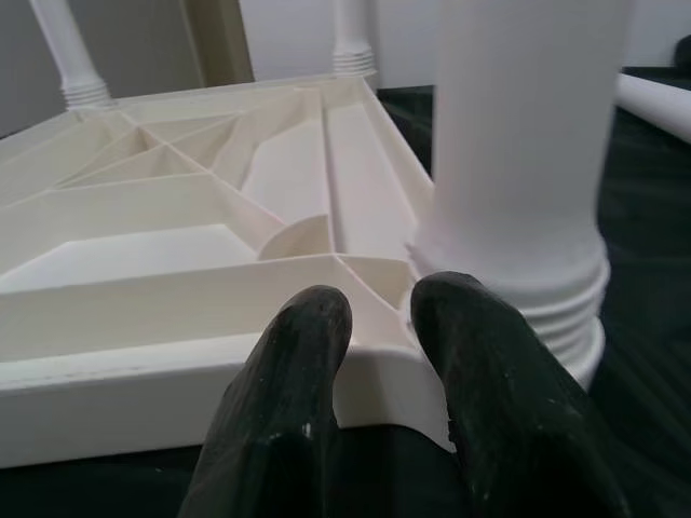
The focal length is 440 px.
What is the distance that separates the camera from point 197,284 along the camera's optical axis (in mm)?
142

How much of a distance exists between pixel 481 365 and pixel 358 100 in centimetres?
44.0

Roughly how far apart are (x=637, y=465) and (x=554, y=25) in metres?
0.111

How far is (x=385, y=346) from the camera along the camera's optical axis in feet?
0.363

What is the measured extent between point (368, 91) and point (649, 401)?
36.9 centimetres

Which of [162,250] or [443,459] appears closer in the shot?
[443,459]

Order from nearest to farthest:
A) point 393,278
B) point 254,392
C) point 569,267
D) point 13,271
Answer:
1. point 254,392
2. point 569,267
3. point 393,278
4. point 13,271

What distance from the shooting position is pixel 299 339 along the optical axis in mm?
72

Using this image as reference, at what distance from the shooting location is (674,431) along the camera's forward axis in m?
0.121

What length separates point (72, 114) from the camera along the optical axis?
1.538ft

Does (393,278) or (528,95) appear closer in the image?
(528,95)

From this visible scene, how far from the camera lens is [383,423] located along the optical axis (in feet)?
0.418

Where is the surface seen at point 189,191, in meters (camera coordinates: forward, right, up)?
(0.245, -0.087, 0.035)

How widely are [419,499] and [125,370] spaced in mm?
83

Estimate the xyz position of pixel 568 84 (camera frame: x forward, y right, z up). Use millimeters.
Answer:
(78, 40, 30)

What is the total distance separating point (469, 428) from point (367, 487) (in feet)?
0.193

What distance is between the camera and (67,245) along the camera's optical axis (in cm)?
24.7

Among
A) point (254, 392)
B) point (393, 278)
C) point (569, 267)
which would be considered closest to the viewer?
point (254, 392)

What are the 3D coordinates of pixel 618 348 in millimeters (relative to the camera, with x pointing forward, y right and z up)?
(149, 94, -33)

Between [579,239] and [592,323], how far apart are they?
0.80 inches

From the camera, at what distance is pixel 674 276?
177mm

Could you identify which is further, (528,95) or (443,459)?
(443,459)

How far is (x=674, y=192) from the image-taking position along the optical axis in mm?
247
